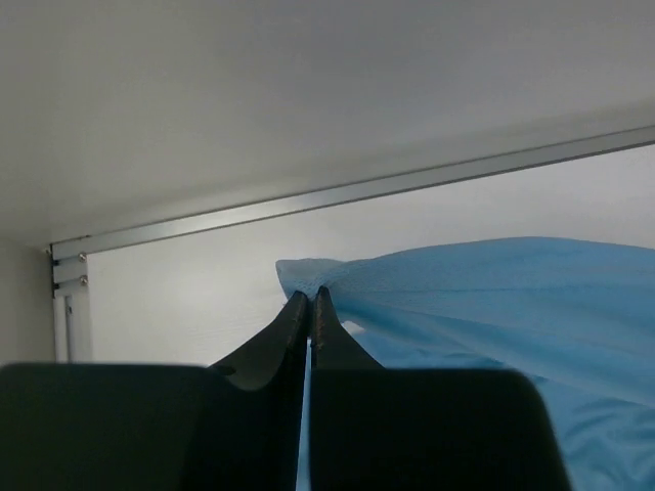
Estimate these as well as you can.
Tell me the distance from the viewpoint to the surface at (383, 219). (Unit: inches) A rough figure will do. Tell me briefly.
The surface at (383, 219) sits 20 inches from the camera.

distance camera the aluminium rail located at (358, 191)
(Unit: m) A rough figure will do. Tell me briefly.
Looking through the camera, the aluminium rail located at (358, 191) is about 0.51 meters away.

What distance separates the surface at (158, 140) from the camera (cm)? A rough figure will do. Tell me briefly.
From where the picture was taken, the surface at (158, 140) is about 32 centimeters away.

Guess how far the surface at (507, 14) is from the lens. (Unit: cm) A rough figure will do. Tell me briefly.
The distance from the camera to the surface at (507, 14) is 27 centimeters.

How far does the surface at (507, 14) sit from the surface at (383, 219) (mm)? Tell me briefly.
The estimated distance from the surface at (507, 14) to the surface at (383, 219) is 268 millimeters.

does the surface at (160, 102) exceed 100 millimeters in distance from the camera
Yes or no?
Yes

